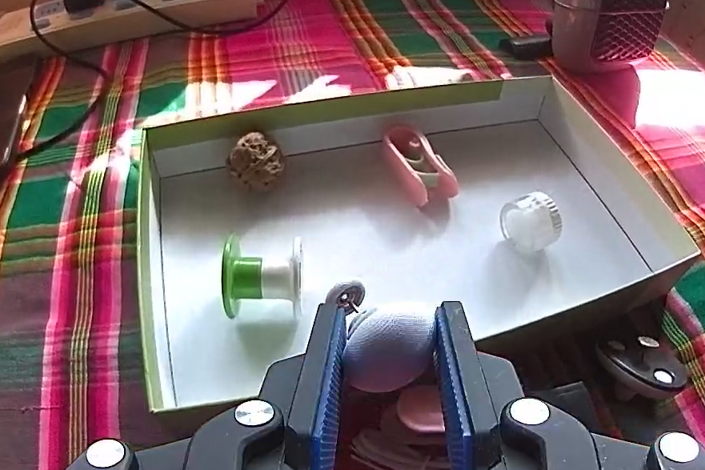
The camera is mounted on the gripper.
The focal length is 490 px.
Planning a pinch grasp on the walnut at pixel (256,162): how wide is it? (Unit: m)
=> About 0.027 m.
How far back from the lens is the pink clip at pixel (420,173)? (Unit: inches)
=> About 9.9 in.
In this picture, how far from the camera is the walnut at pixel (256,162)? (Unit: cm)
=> About 22.8 cm.
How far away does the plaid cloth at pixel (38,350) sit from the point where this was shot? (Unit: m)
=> About 0.172 m.
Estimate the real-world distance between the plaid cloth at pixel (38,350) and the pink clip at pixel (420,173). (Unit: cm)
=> About 20.6 cm.
